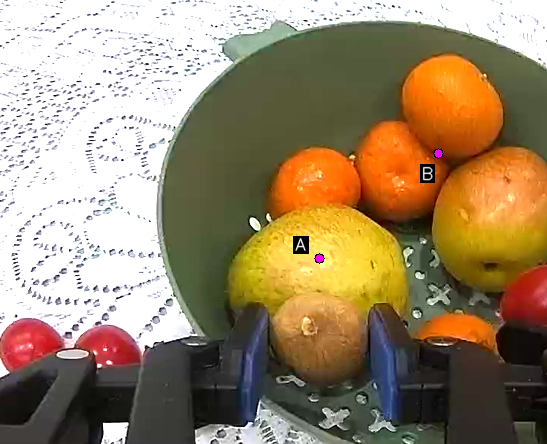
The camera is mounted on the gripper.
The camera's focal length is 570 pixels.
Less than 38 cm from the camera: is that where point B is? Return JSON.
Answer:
{"answer": true}
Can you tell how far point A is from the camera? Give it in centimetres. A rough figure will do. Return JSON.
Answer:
{"answer_cm": 20}
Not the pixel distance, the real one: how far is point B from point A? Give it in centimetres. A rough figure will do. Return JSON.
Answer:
{"answer_cm": 9}
